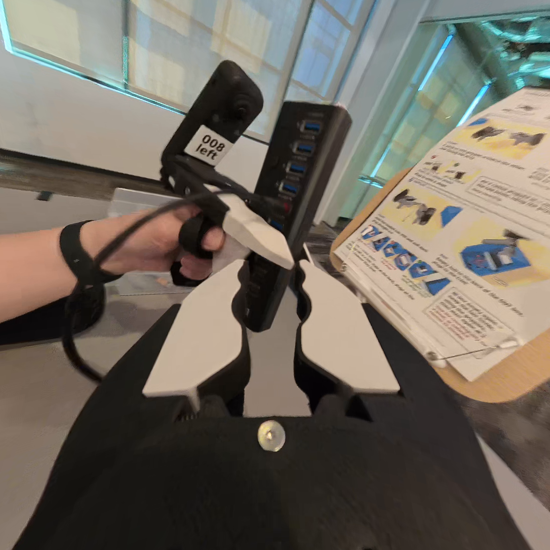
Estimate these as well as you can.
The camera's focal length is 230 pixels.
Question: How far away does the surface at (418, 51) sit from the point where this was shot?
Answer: about 8.7 feet

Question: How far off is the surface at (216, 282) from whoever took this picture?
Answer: about 0.4 feet

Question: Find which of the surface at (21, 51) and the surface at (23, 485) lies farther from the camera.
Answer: the surface at (21, 51)

